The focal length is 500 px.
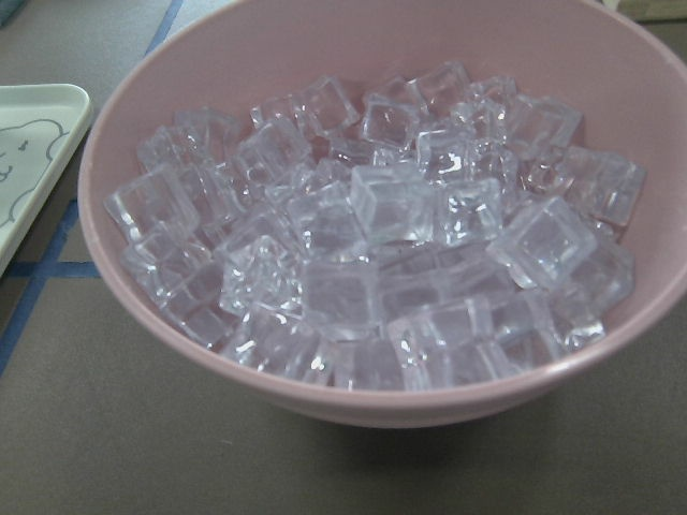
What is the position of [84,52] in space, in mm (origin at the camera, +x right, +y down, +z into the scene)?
(-205, -165, 392)

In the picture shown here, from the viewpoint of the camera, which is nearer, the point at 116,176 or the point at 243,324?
the point at 243,324

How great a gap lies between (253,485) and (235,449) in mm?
16

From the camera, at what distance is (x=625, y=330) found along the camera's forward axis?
111 millimetres

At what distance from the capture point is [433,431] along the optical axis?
19.6 cm

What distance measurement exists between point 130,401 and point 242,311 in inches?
3.94

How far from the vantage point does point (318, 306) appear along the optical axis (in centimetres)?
14.9

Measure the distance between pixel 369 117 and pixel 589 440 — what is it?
0.163 meters

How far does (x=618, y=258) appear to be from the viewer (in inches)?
6.28

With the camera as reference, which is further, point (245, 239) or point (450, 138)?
point (450, 138)

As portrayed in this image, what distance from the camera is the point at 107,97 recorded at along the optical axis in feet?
1.153

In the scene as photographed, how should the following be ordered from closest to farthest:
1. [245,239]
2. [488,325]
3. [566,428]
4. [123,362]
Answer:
[488,325] < [245,239] < [566,428] < [123,362]

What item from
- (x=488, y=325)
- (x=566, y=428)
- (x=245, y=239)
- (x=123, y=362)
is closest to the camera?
(x=488, y=325)

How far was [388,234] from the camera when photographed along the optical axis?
170 millimetres

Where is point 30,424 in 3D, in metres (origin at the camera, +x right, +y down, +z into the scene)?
(-0.134, 0.070, 0.212)

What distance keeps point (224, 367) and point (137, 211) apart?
2.86 inches

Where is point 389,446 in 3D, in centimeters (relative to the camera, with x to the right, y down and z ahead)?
(1.8, 7.3, 19.4)

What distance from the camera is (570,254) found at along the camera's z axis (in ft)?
0.513

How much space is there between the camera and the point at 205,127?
0.208 metres

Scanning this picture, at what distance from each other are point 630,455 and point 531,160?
0.119 meters

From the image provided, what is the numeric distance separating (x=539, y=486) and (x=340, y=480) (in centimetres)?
7.3

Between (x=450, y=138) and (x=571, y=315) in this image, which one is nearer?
(x=571, y=315)

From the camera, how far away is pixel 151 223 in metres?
0.162
